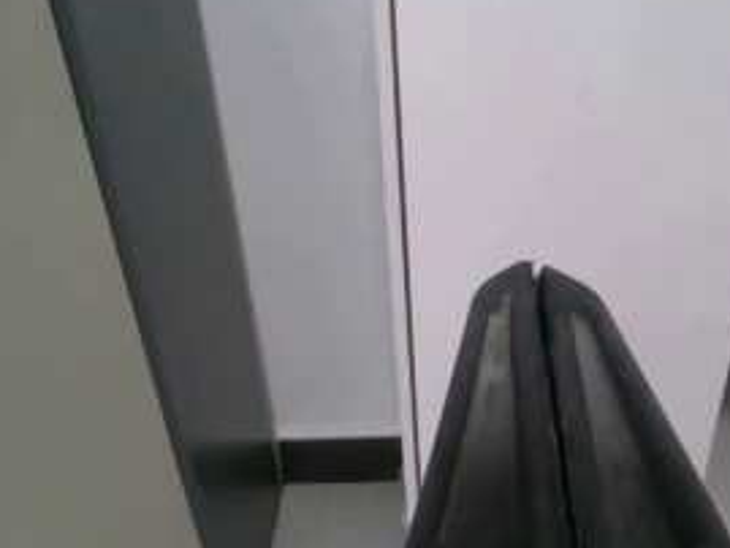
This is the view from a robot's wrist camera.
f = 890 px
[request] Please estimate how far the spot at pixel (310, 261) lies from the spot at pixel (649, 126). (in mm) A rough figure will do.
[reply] 469
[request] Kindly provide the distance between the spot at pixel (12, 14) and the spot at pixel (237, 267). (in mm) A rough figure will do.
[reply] 410
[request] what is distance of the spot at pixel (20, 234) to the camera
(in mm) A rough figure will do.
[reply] 633
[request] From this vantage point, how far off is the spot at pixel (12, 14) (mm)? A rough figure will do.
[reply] 553
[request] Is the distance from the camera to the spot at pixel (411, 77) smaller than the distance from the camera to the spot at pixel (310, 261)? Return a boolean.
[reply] True
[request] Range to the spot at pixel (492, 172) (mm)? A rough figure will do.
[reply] 577
